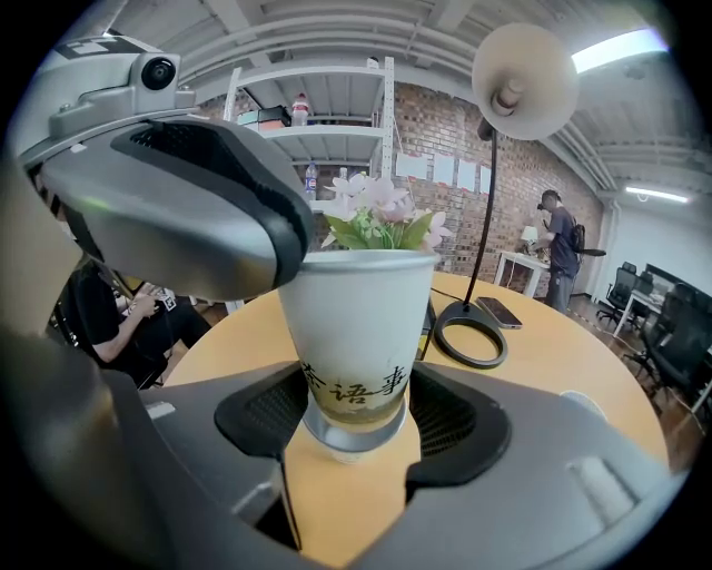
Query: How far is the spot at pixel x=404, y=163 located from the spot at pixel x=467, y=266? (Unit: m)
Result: About 1.27 m.
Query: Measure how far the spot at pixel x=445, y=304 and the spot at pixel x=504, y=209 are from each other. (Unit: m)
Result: About 1.96 m.
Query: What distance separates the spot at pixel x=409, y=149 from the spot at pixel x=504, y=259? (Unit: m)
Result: About 1.62 m.
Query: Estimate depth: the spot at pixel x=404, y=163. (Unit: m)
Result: About 1.28 m.
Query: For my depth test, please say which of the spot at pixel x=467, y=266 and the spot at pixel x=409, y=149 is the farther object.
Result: The spot at pixel x=467, y=266.
